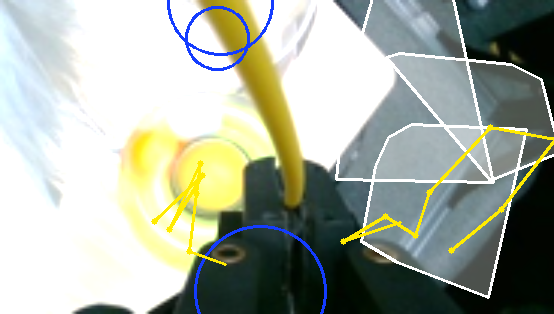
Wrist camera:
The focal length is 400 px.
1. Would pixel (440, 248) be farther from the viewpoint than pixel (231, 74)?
yes
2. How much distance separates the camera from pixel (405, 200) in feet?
4
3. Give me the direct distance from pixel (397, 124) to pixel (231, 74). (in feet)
3
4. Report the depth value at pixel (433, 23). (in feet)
5
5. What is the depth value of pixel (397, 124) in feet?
4
